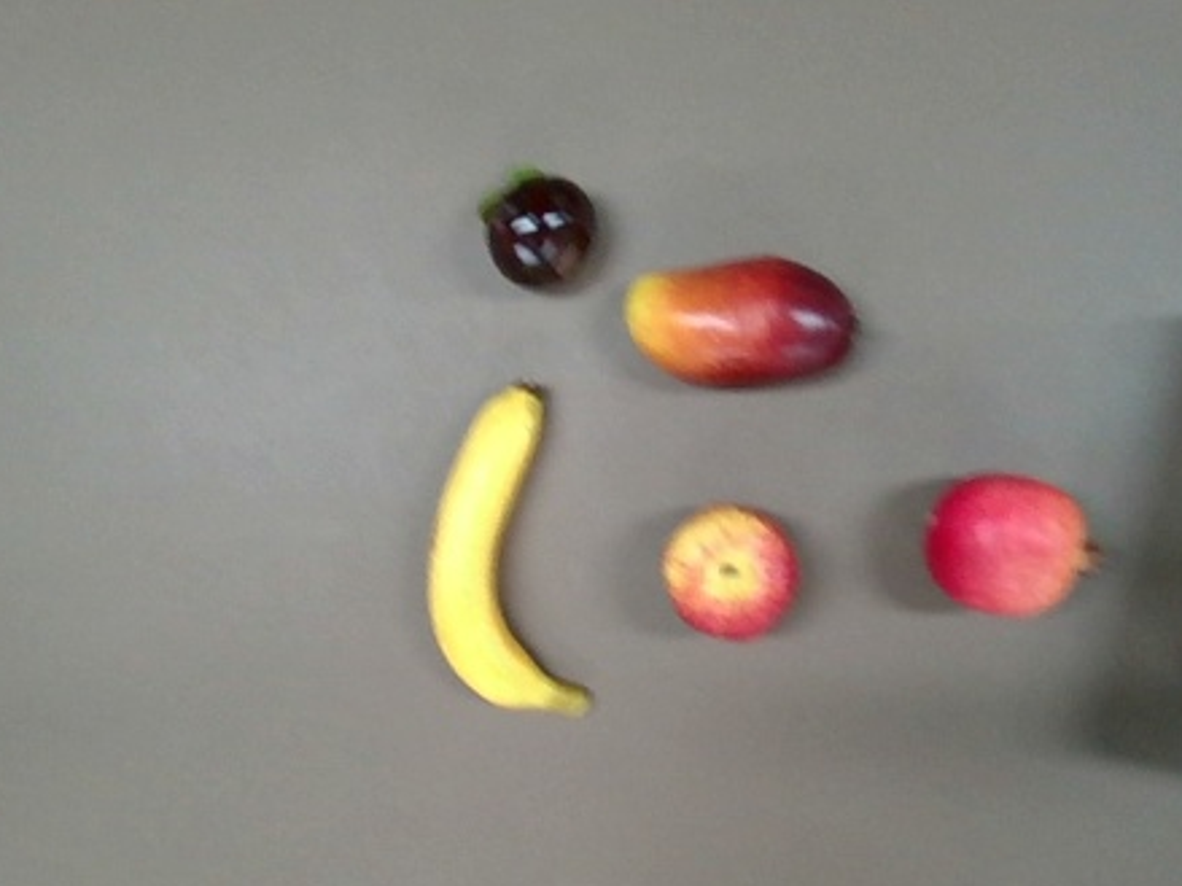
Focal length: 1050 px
### From the camera's perspective, is 'to the right of the dark fruit at (539, 219)' a wrong description of where the apple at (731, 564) is?
no

### If the dark fruit at (539, 219) and the apple traded places, would the apple end up to the right or left of the dark fruit at (539, 219)?
left

